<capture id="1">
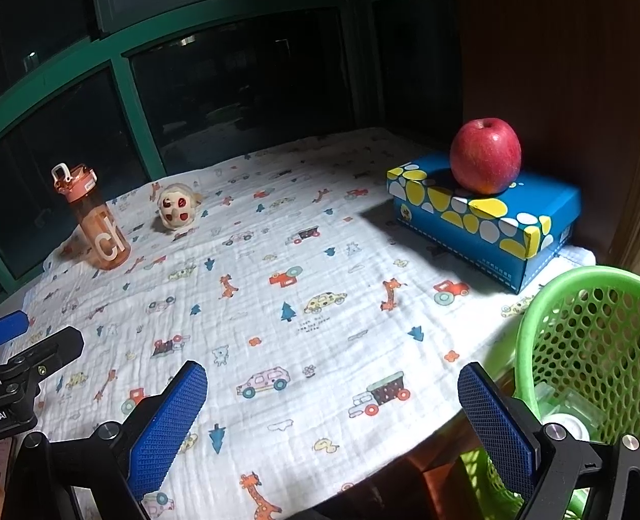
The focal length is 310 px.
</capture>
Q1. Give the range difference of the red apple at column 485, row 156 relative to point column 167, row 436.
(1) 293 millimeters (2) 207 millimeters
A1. 2

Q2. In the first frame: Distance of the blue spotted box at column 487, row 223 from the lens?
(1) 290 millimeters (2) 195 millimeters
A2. 1

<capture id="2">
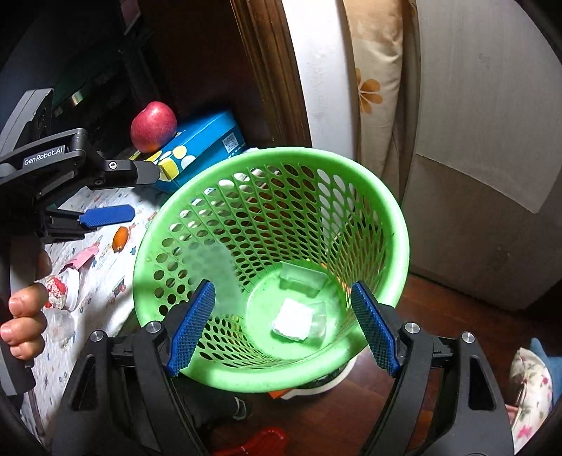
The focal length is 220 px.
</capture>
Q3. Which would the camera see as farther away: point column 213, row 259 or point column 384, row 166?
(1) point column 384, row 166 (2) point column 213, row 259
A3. 1

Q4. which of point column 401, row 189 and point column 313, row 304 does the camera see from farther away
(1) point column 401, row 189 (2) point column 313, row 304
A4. 1

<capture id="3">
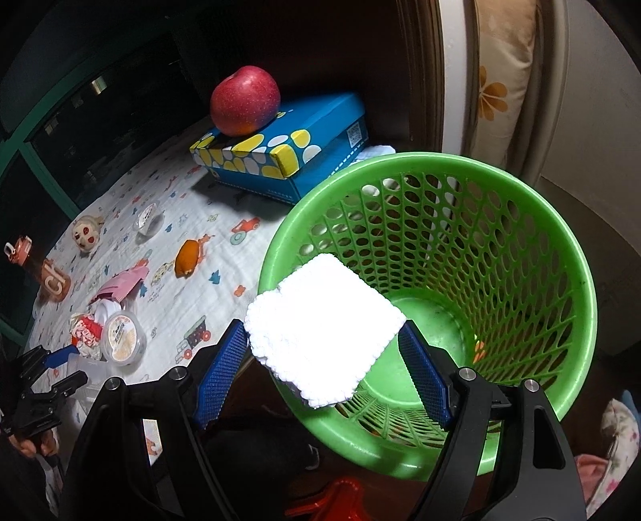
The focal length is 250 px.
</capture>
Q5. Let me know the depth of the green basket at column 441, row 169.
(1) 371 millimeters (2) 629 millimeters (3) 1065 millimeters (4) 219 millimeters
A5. 4

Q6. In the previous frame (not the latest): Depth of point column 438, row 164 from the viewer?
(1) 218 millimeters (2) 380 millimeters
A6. 2

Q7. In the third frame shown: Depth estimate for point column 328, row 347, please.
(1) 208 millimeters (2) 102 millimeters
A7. 2

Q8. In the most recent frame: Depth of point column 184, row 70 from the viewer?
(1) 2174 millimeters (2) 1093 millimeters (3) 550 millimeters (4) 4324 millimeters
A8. 3

